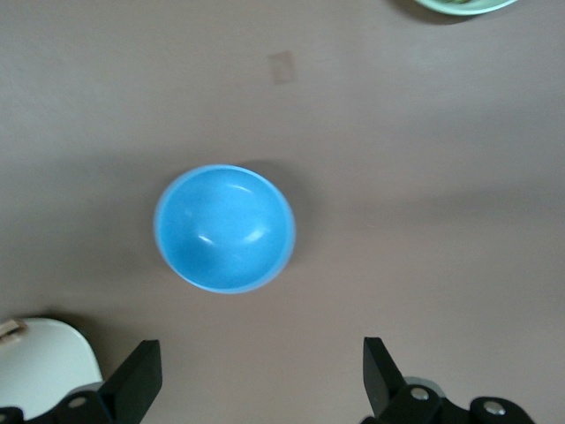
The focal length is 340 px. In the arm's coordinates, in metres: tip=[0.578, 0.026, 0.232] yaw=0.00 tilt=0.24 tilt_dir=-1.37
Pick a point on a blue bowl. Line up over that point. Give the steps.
Blue bowl: pixel (224, 223)
Spot straight below the gripper: (265, 209)
Error right in the image ~ -0.047 m
Error up in the image ~ -0.017 m
Image right, in the arm's axes = (cos(yaw), sin(yaw)) = (cos(0.00), sin(0.00)) = (1.000, 0.000)
Image up, in the arm's axes = (-sin(yaw), cos(yaw)) = (0.000, 1.000)
Move = error right * image right + error up * image up = -0.047 * (1.000, 0.000) + (-0.017) * (0.000, 1.000) = (-0.047, -0.017) m
Target = tip + move = (0.578, 0.026) + (-0.047, -0.017) = (0.531, 0.009) m
Distance to move = sqrt((-0.047)**2 + (-0.017)**2) = 0.050 m
Already lined up (within 0.02 m)? 0.050 >= 0.02, so no
